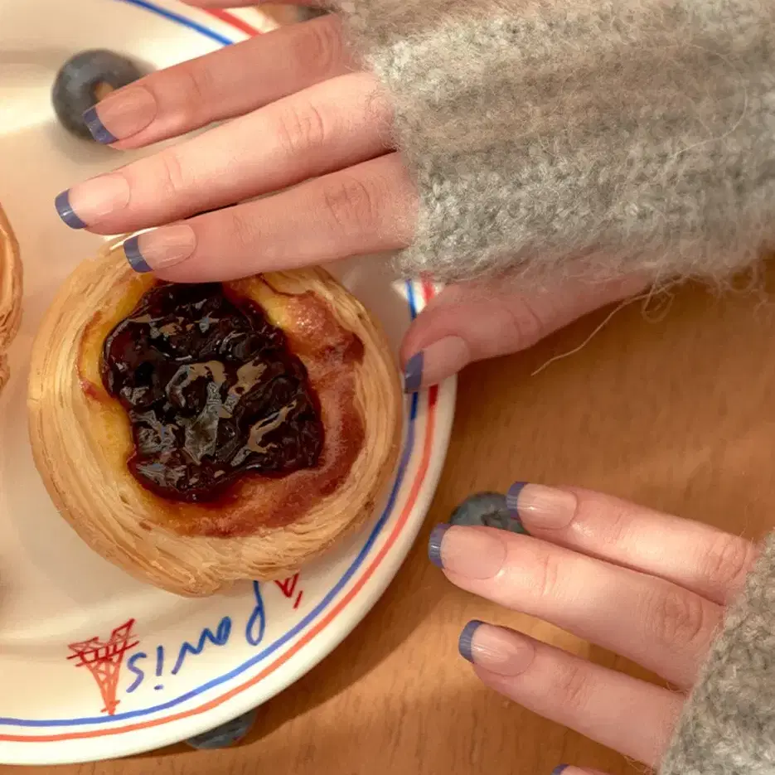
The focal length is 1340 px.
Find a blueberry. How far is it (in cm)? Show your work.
Pixel: (89, 85)
Edge pixels: (57, 116), (119, 55)
Apparent size = √((119 - 57)² + (116 - 55)²) = 87 px
Actual size ≈ 1.8 cm
Distance from the camera = focal length × actual size / apparent size = 1340 × 1.8 / 87 = 27.7 cm
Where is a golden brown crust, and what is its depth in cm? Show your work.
Pixel: (253, 503)
Edge pixels: (31, 431), (399, 441)
Apparent size = √((399 - 31)² + (441 - 431)²) = 368 px
Actual size ≈ 7.1 cm
Distance from the camera = focal length × actual size / apparent size = 1340 × 7.1 / 368 = 25.9 cm
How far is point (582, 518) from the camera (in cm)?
26.0
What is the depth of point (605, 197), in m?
0.248
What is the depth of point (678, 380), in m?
0.289
